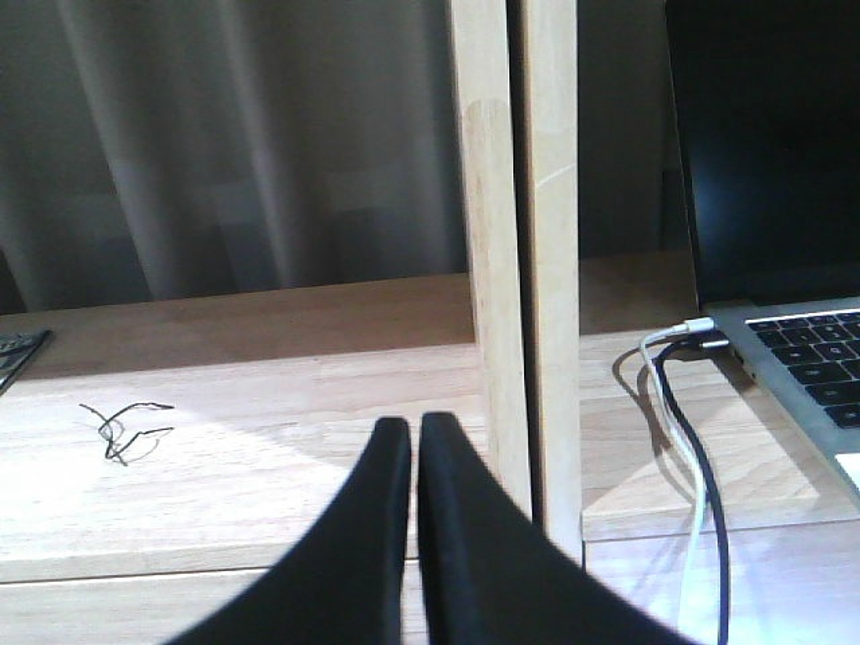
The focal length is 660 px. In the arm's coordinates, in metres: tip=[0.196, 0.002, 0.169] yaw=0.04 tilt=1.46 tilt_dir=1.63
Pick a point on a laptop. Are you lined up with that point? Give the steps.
Laptop: at (766, 70)
Where the gripper would land if it went straight down: below the image
Error right in the image ≈ 0.242 m
Error up in the image ≈ 0.377 m
Image right, in the arm's axes = (cos(yaw), sin(yaw)) = (cos(0.04), sin(0.04)) = (0.999, 0.040)
Image up, in the arm's axes = (-sin(yaw), cos(yaw)) = (-0.040, 0.999)
Move = error right × image right + error up × image up = 0.242 × (0.999, 0.040) + 0.377 × (-0.040, 0.999) = (0.227, 0.386) m
Goal = tip + move = (0.196, 0.002) + (0.227, 0.386) = (0.423, 0.388) m
Length of the move = √(0.227² + 0.386²) = 0.448 m
Lined up (within 0.02 m)? 0.448 ≥ 0.02, so no
